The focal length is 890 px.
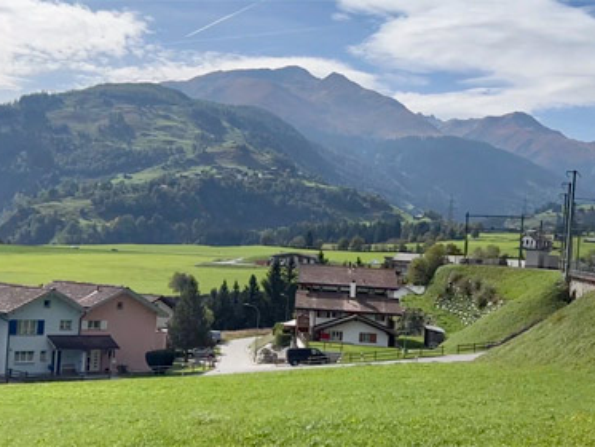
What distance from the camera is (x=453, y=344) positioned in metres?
62.6

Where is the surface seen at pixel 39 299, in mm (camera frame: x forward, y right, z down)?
(69873, -19535, 5765)

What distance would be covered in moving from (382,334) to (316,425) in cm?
6016

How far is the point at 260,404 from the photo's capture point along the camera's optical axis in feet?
90.4

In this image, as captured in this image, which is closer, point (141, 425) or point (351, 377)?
point (141, 425)

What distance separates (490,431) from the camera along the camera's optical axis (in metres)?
18.2

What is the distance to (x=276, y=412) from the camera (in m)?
24.2

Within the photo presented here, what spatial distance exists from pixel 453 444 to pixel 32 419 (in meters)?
14.5

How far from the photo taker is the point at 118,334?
75.3 meters

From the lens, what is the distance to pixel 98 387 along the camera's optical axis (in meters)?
39.7

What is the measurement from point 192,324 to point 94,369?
9681mm

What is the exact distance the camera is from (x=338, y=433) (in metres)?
18.7

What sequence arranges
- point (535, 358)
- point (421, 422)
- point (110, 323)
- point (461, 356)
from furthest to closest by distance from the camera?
point (110, 323) → point (461, 356) → point (535, 358) → point (421, 422)

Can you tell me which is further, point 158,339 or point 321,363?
point 158,339

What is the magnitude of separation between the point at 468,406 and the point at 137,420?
8801mm

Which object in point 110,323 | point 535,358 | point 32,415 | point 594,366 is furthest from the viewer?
point 110,323

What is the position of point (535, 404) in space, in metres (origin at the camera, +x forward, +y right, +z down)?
(23.35, 6.35, 4.84)

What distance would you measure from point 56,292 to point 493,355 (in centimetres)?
3728

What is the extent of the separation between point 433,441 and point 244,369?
46321 mm

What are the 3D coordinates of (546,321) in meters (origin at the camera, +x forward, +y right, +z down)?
(51.51, 14.67, 5.79)

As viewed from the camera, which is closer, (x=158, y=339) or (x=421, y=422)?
(x=421, y=422)

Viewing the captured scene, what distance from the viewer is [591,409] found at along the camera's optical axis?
2111 centimetres

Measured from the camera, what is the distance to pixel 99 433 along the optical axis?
849 inches
